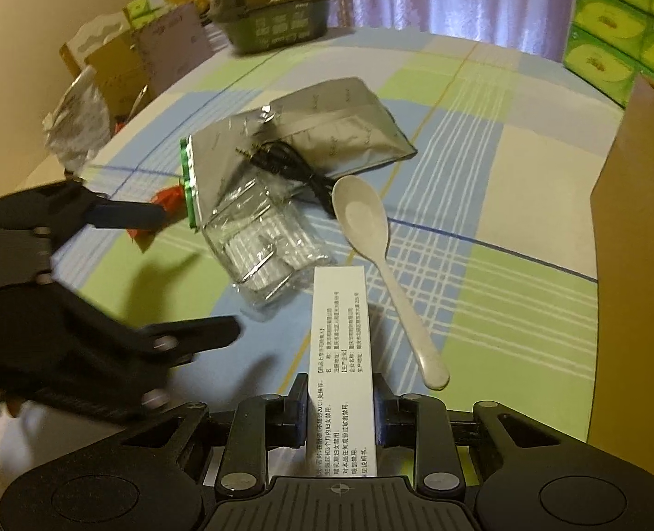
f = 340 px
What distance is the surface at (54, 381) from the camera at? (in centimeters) It's about 9 cm away.
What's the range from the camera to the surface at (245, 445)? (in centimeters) Roughly 7 cm.
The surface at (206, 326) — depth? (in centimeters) Around 15 cm.
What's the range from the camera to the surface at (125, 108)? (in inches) Looks like 38 in.
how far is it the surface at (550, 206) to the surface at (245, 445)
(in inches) About 11 in.
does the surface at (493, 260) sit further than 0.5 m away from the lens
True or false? false
